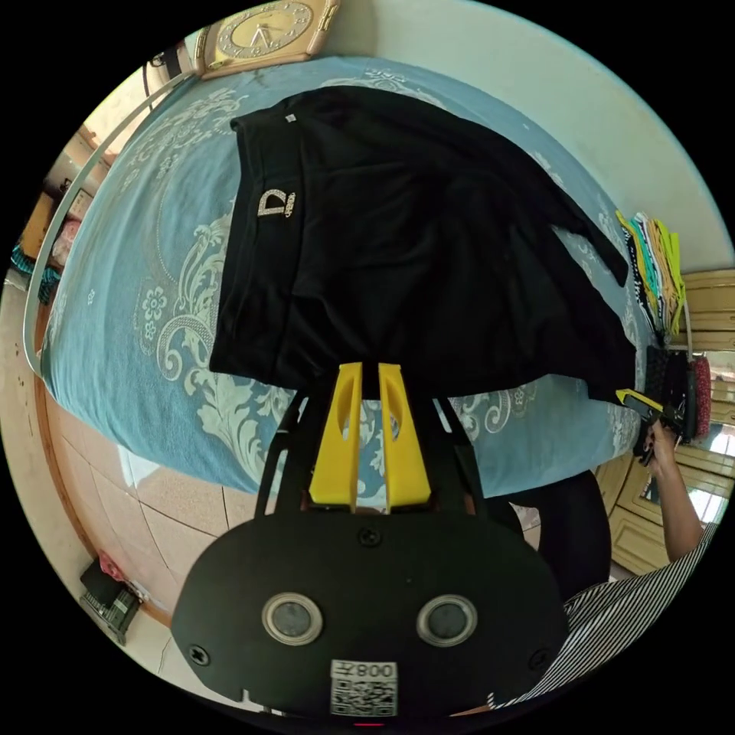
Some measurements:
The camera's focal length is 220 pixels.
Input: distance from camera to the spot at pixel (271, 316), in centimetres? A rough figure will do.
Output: 22 cm.
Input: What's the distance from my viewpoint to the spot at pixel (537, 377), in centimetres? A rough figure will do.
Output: Roughly 30 cm.
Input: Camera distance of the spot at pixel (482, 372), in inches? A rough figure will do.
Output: Approximately 11 in.
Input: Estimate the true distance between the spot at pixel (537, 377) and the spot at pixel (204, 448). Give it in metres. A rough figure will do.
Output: 0.52 m or so.
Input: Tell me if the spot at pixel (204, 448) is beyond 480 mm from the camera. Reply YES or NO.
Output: NO.
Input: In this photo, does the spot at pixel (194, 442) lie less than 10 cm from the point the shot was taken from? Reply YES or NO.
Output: NO.
